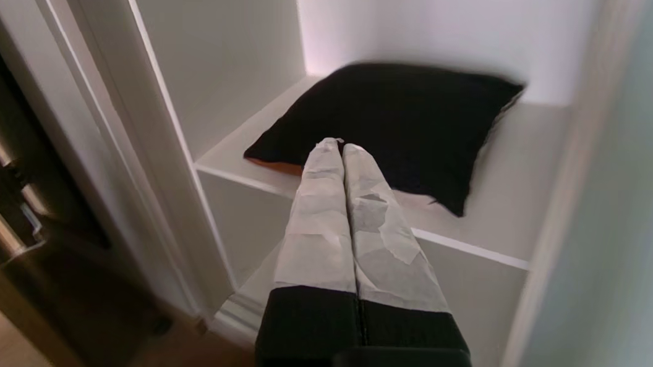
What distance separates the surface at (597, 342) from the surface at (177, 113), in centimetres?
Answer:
82.7 cm
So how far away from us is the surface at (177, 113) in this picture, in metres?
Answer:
0.836 m
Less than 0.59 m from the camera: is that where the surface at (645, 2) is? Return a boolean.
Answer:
True
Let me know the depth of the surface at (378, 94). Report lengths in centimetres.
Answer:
77.5 cm
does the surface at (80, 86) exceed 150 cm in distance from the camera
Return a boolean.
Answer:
False
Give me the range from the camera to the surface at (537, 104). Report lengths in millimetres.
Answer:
897 mm
